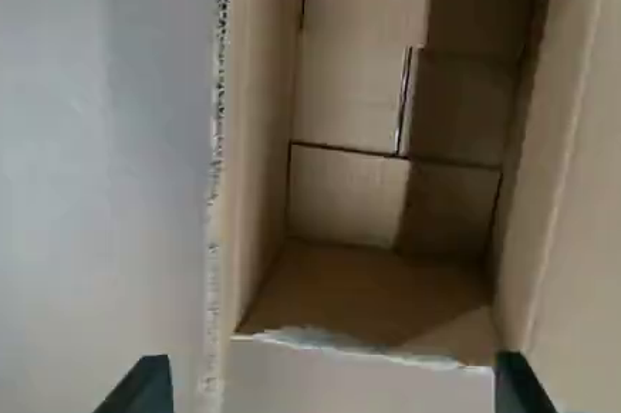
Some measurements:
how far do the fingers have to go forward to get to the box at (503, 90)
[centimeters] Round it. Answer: Around 42cm to go.
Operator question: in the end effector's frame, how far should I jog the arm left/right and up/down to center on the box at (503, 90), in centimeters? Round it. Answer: It's 14cm to the right and 8cm up in the gripper's frame.
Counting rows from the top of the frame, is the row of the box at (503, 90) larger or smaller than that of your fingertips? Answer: The row number is smaller for the box at (503, 90).
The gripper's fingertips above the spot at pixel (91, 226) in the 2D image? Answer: No.
